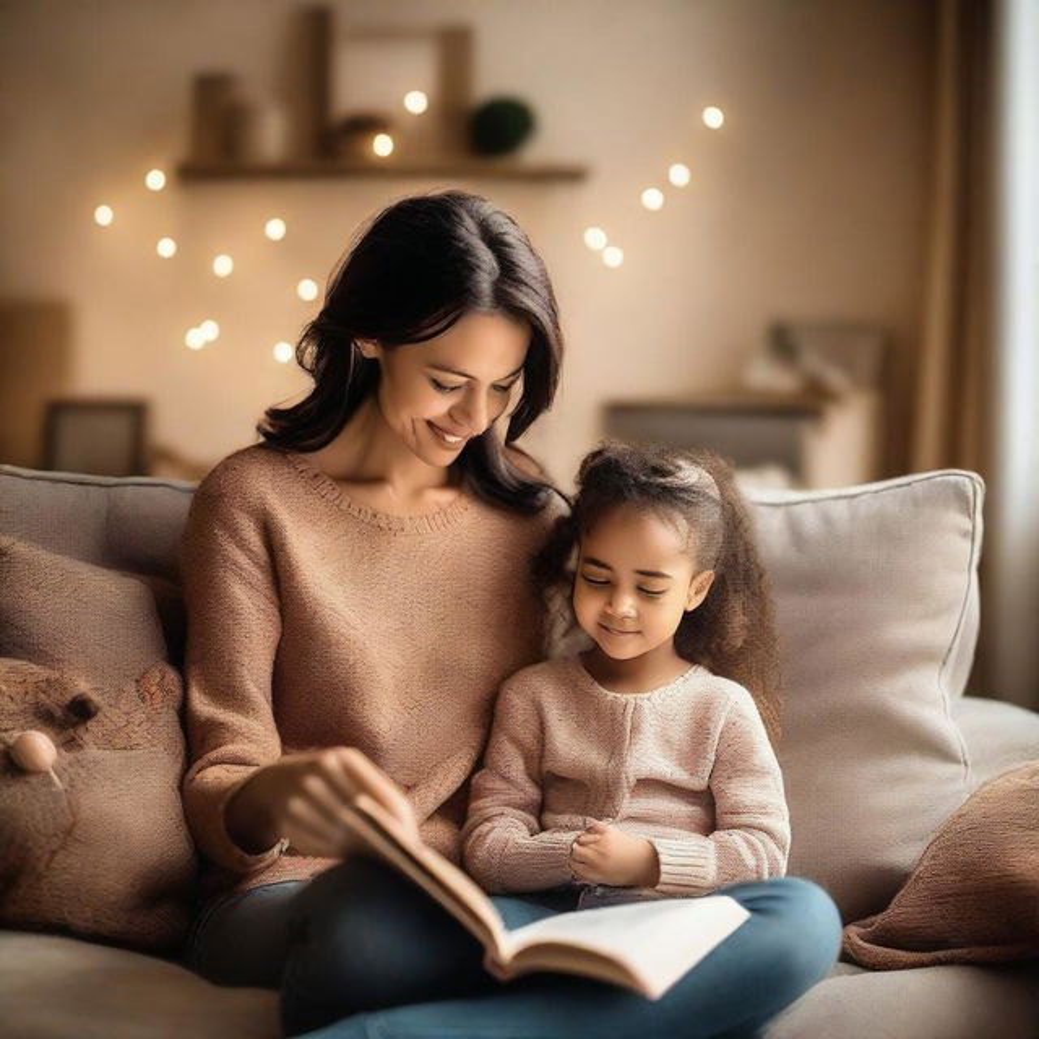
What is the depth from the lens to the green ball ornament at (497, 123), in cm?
397.3
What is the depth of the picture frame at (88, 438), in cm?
420.3
